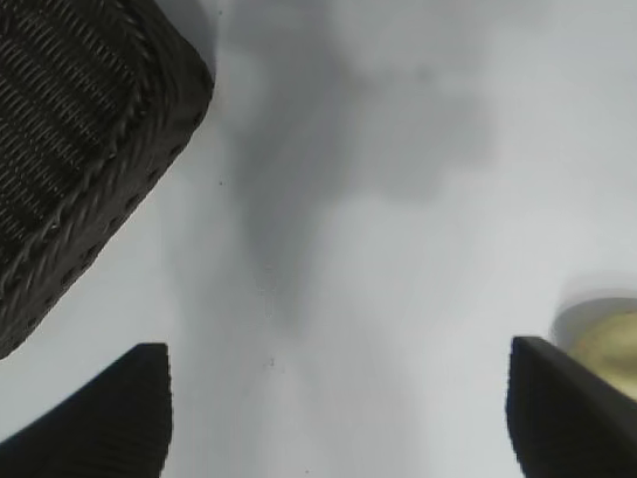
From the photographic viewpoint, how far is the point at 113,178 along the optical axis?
0.218m

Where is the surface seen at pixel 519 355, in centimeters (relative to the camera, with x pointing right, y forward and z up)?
(3.8, 11.3, -2.2)

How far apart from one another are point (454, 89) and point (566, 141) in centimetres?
5.3

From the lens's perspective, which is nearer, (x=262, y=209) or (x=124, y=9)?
(x=124, y=9)

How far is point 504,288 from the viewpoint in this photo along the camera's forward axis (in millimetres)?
265

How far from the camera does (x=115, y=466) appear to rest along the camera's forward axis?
0.314ft

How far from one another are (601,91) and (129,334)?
0.262 metres

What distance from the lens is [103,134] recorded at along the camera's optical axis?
316 mm

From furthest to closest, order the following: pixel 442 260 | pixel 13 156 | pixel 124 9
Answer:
pixel 13 156
pixel 442 260
pixel 124 9

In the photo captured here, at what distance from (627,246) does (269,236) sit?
0.161 metres

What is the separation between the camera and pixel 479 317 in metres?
0.269

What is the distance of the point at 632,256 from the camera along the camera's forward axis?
24.8cm

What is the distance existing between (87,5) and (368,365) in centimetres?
23.4

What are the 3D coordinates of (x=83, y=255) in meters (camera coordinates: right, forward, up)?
(-0.118, 0.306, -0.008)

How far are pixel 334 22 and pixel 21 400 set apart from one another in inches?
10.99

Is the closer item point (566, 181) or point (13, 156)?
point (566, 181)

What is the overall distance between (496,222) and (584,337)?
0.197 feet

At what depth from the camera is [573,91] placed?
25.0cm

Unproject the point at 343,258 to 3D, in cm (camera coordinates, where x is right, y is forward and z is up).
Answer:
(1.2, 28.9, -1.0)

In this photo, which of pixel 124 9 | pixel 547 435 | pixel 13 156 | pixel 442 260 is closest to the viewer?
pixel 547 435

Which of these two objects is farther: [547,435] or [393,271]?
[393,271]

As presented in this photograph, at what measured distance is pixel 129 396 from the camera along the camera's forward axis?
0.100 meters

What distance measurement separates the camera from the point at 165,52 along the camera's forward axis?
8.16 inches
